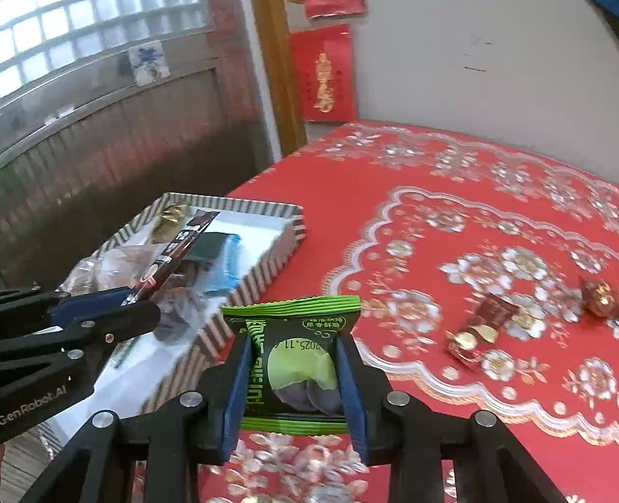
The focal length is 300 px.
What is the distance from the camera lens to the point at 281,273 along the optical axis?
0.295 metres

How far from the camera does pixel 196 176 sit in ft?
2.049

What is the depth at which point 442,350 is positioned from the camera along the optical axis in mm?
206

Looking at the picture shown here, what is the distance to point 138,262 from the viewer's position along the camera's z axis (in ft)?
0.822

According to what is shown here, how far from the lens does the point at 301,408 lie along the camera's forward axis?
9.7 centimetres

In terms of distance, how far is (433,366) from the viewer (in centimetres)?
19.7

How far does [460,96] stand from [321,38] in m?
0.356

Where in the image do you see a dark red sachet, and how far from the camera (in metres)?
(480,327), 0.203 metres

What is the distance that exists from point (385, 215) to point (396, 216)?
0.012 m

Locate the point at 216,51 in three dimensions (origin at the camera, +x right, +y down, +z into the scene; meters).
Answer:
(-0.202, -0.455, 0.544)

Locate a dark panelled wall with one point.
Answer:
[89,182]

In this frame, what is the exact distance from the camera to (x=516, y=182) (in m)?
0.393

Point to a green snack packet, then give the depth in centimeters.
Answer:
(290,348), 10.7 centimeters

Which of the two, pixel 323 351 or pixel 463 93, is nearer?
pixel 323 351

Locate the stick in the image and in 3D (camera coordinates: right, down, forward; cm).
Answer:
[176, 253], at (-7.9, 0.1, 16.7)

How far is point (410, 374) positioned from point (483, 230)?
0.209 meters

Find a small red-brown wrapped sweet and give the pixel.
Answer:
(601, 296)

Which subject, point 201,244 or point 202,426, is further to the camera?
point 201,244

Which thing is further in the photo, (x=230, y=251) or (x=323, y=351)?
(x=230, y=251)

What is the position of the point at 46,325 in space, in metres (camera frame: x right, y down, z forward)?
(-0.143, 0.039, 0.113)

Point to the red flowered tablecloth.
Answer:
[504, 232]

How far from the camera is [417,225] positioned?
0.330m

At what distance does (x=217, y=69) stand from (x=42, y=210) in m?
0.473
